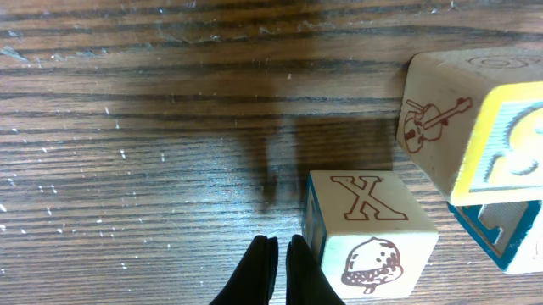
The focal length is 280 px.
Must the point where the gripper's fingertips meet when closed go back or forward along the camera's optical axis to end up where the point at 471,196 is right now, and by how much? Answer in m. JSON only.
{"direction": "back", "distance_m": 0.030}

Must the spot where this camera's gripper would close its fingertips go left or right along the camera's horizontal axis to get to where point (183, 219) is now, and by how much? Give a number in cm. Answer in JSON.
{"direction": "left", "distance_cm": 3.4}

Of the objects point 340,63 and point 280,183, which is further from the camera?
point 280,183

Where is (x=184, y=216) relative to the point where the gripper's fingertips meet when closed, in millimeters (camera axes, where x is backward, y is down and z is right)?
(-11, -9, -33)

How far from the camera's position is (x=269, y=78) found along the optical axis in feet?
0.263

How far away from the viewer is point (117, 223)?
0.106m

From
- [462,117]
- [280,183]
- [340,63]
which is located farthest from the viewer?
[280,183]

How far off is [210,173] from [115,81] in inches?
1.59

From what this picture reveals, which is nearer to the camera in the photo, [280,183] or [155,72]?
[155,72]

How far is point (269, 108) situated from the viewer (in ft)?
0.279

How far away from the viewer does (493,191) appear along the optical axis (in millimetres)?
65

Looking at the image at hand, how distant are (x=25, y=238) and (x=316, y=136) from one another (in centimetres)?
12.1

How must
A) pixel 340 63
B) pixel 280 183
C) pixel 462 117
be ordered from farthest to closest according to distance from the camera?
pixel 280 183, pixel 340 63, pixel 462 117

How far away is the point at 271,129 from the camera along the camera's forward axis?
89 mm

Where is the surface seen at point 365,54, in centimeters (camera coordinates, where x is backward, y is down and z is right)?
(-7.8, -2.8, 2.6)

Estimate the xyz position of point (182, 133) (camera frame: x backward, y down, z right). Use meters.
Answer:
(-0.088, -0.006, -0.029)

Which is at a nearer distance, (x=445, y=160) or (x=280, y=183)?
(x=445, y=160)

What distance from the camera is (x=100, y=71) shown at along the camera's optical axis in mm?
78

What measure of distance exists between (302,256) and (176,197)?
5.3cm

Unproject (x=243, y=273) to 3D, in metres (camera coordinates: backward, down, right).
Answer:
(-0.066, 0.029, -0.007)

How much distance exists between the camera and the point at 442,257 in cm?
12.4

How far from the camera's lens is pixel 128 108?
83mm

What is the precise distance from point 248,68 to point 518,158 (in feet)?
0.226

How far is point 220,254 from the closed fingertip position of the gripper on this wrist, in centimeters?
3.2

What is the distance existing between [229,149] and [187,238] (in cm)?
4.6

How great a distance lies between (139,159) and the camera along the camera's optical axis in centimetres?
9.2

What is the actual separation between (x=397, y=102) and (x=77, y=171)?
10.9 cm
